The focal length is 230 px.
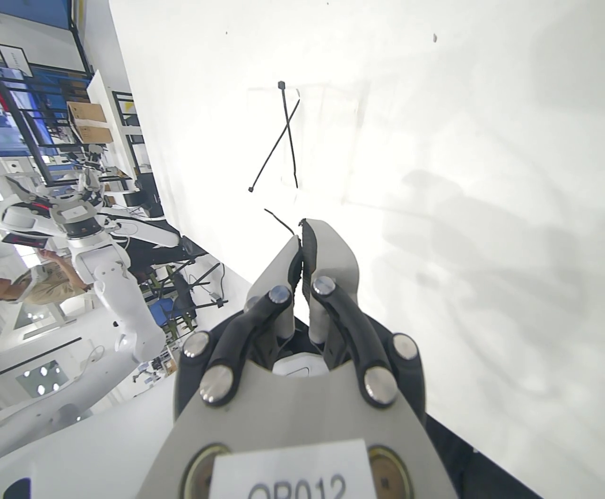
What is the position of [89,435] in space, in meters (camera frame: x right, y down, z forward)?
(-0.390, 0.355, 0.367)

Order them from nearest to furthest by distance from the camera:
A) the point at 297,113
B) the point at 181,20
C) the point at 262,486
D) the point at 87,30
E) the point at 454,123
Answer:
1. the point at 262,486
2. the point at 454,123
3. the point at 297,113
4. the point at 181,20
5. the point at 87,30

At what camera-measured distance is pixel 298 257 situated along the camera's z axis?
0.106 meters

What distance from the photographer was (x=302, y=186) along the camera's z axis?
234 millimetres

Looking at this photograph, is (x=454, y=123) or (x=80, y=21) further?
(x=80, y=21)

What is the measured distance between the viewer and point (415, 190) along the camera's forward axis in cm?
15.6

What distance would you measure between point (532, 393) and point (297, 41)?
1.050 feet

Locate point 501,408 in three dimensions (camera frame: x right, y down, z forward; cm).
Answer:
(14.1, 12.4, 15.3)

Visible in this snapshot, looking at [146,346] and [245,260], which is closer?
[245,260]

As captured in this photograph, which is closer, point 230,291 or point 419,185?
point 419,185

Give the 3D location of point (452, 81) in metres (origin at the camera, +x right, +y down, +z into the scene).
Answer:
(0.085, -0.092, 0.125)

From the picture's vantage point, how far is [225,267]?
233.5 cm

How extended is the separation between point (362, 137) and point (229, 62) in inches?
8.41

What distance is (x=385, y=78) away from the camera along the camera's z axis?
0.149 meters

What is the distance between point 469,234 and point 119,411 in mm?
653

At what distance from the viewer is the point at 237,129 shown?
0.949 ft

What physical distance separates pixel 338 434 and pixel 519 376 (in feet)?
0.554

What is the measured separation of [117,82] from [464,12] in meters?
4.148

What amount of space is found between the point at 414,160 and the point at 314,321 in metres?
0.130

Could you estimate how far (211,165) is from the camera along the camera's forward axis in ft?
1.231

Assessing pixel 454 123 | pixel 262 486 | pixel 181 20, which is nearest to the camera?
pixel 262 486

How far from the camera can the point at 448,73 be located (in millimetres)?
125

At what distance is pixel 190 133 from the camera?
0.398 meters
